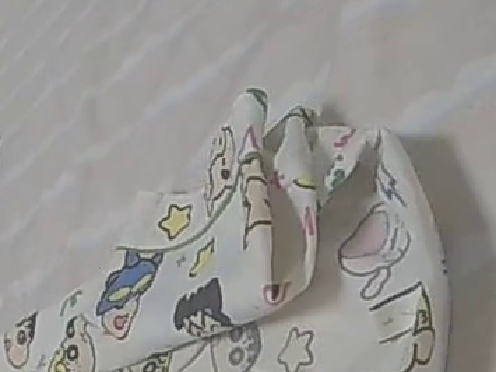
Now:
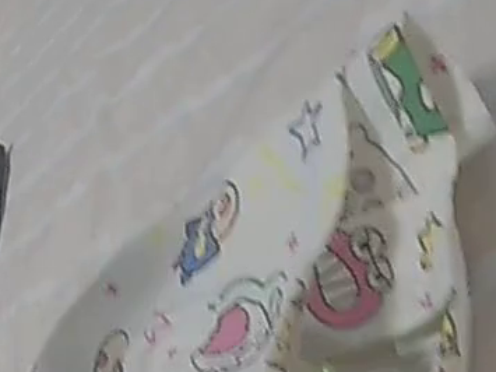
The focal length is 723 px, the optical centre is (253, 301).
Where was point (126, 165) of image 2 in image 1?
[112, 156]
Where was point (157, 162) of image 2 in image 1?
[142, 153]
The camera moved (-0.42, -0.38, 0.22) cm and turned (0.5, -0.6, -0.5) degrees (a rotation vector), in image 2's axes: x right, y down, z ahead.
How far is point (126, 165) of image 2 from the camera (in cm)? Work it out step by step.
Same point in image 1: (112, 156)
Lens distortion: small
Corrected for the turn = (112, 156) rotated by (-0.5, 0.6, 0.5) degrees = (121, 162)
Disparity in x = 121 - 126 = -5 px, too small to triangulate
Depth by eye ≈ 53.0 cm
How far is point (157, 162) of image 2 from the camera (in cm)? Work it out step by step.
Same point in image 1: (142, 153)
Lens distortion: small
Corrected for the turn = (142, 153) rotated by (-0.5, 0.6, 0.5) degrees = (151, 159)
Disparity in x = 151 - 157 = -6 px, too small to triangulate
Depth by eye ≈ 49.7 cm
